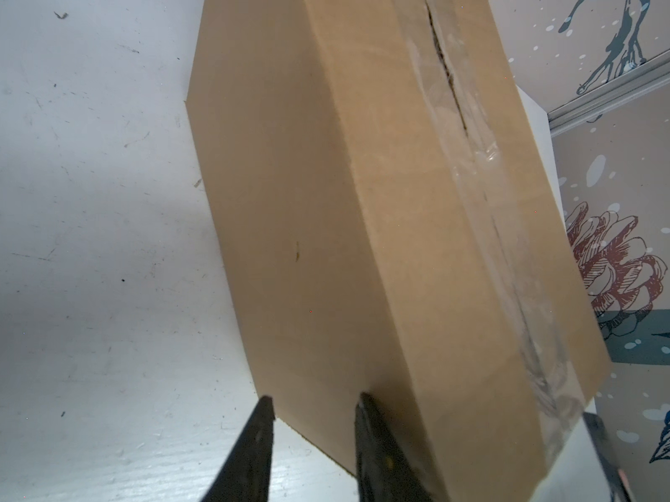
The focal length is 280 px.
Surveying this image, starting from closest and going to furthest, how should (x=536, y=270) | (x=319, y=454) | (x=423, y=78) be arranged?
(x=423, y=78) < (x=536, y=270) < (x=319, y=454)

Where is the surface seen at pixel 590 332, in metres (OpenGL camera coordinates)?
(0.130, -0.039, -0.156)

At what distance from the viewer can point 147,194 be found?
189 mm

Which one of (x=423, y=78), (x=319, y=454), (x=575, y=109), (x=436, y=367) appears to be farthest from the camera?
(x=575, y=109)

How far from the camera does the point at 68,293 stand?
157 millimetres

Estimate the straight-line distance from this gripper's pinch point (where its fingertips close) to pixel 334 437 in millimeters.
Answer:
38

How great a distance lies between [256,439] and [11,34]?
271 millimetres

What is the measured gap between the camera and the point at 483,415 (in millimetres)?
96

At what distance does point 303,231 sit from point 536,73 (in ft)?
2.513

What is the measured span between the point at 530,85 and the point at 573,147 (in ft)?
0.560

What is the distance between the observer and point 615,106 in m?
0.641

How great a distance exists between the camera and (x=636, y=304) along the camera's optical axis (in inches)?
21.85

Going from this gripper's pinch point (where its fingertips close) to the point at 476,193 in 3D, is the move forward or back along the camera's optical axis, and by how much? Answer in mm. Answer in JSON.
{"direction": "forward", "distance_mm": 25}

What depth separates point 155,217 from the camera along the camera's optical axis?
19.0cm

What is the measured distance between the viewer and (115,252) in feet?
0.569

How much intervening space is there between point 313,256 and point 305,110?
4.9 centimetres

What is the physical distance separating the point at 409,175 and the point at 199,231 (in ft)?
0.550

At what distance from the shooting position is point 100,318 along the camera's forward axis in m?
0.163

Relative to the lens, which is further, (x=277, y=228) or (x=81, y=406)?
(x=81, y=406)

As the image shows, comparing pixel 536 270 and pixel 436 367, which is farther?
pixel 536 270

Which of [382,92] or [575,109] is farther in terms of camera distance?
[575,109]

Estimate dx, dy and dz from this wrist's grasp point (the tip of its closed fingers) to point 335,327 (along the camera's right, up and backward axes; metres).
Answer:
(0.008, 0.023, -0.010)

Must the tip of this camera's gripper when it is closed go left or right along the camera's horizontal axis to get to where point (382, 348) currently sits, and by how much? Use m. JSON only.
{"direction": "right", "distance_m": 0.022}

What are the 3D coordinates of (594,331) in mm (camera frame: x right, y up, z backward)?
(135, -40, -160)

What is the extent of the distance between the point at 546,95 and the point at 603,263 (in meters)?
0.368

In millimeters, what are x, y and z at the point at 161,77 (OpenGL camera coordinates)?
(-138, 129, -210)

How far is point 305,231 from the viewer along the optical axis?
4.33 inches
